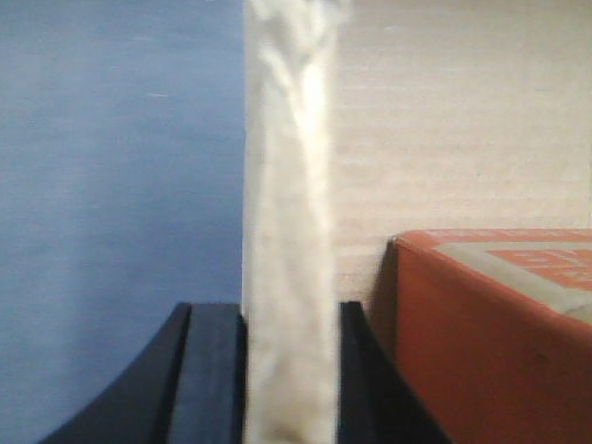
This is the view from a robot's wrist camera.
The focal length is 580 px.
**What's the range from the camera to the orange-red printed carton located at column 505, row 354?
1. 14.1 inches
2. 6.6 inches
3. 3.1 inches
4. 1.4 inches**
2

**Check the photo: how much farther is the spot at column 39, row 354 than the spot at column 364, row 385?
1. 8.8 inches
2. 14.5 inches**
2

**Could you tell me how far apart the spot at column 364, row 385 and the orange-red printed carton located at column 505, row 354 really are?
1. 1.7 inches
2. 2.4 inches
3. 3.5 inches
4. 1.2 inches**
3

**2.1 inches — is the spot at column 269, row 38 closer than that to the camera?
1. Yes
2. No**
2

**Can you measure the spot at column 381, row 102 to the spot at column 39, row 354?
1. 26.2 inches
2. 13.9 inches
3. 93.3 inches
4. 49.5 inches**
2

